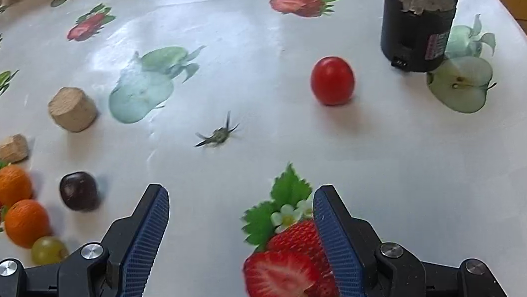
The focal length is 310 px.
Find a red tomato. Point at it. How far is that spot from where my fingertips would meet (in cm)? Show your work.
Where the fingertips would meet: pixel (241, 196), depth ~ 12.9 cm
Red tomato: pixel (332, 75), depth ~ 19.0 cm
Forward = object depth - fingertip depth = 19.0 - 12.9 = 6.1 cm
Right of the fingertips ~ 5.8 cm
Down from the fingertips ~ -6.0 cm
Distance = sqrt(forward**2 + right**2 + down**2) = sqrt(6.1**2 + 5.8**2 + (-6.0)**2) = 10.3 cm
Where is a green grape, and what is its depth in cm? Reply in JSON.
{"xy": [46, 251], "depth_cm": 14.9}
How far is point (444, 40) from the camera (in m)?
0.19
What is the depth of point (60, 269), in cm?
6.5
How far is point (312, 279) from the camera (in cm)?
13.9
